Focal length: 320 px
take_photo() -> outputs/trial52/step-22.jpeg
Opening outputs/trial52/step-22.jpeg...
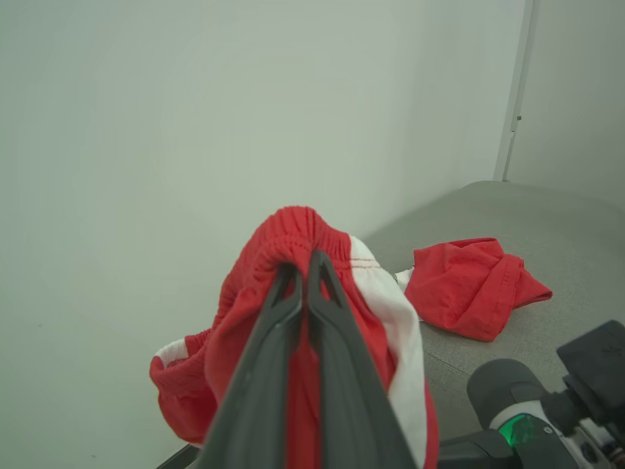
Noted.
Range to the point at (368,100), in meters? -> 0.741 m.
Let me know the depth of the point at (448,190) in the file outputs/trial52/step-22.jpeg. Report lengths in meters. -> 1.295 m.
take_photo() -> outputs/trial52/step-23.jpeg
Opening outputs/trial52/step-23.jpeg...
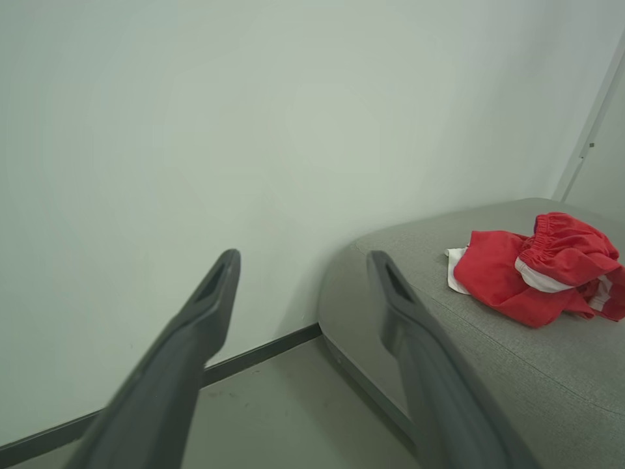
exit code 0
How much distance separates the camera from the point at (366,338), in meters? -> 0.605 m.
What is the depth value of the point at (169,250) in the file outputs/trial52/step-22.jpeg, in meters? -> 0.491 m.
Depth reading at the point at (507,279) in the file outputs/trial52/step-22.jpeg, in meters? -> 0.462 m.
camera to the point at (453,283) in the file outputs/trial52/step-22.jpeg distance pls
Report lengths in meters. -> 0.489 m.
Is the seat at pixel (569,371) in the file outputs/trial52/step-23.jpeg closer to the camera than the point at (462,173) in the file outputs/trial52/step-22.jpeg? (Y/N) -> Y.
